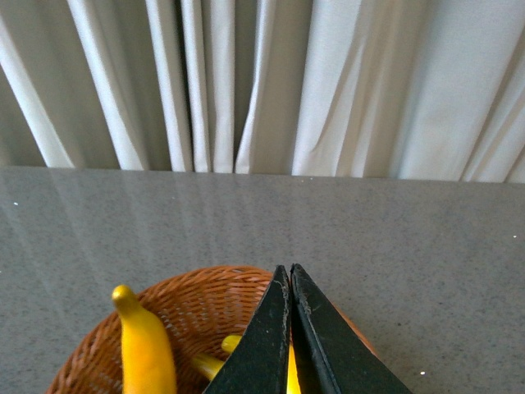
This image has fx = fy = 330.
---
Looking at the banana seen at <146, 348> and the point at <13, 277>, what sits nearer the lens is the banana seen at <146, 348>.
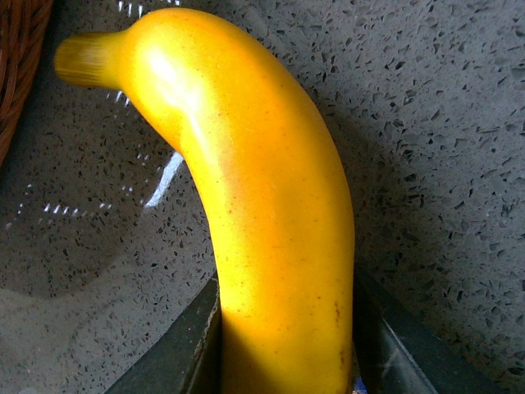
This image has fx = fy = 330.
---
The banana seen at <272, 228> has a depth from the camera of 0.069 m.
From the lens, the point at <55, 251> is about 0.154 m away.
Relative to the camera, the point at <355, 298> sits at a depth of 0.088 m.
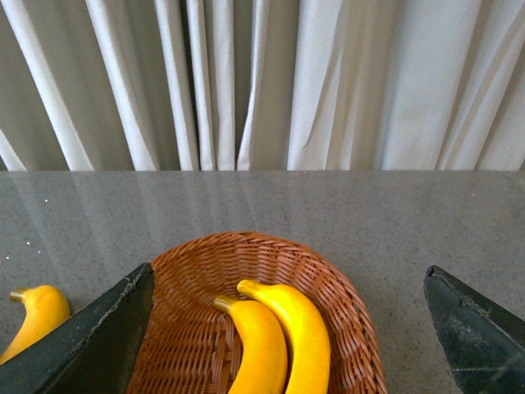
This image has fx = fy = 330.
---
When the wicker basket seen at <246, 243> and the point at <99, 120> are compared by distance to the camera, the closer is the wicker basket seen at <246, 243>.
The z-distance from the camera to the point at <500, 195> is 0.551 m.
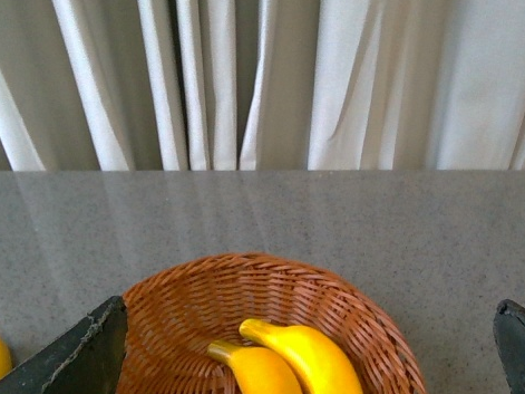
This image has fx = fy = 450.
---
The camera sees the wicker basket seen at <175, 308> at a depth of 0.363 m.
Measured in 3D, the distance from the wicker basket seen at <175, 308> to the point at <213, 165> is 0.321 m.
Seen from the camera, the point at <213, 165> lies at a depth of 0.653 m.
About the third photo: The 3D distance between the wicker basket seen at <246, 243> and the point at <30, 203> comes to 0.433 m.
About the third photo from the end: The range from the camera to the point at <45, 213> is 0.155 m.
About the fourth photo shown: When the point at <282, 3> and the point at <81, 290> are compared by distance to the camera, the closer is the point at <81, 290>.
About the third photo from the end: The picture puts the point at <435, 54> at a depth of 0.090 m.
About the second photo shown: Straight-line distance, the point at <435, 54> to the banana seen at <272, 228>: 0.069 m.
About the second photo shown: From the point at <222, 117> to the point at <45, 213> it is 0.129 m.
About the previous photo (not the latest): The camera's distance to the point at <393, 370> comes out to 0.305 m.
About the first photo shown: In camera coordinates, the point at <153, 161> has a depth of 0.599 m.
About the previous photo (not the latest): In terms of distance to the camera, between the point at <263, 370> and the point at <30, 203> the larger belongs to the point at <30, 203>.
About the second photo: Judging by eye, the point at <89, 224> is 0.145 m from the camera.
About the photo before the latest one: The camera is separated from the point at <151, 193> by 0.585 m.
